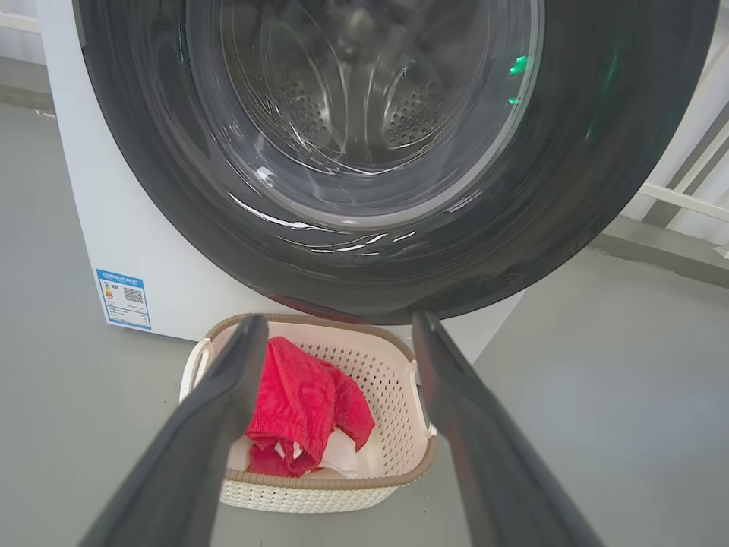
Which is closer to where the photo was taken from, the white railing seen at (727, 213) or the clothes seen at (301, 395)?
the clothes

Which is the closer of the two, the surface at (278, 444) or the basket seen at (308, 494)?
the basket seen at (308, 494)

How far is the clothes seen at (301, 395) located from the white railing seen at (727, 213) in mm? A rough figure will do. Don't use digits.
one thousand six hundred sixty-four millimetres

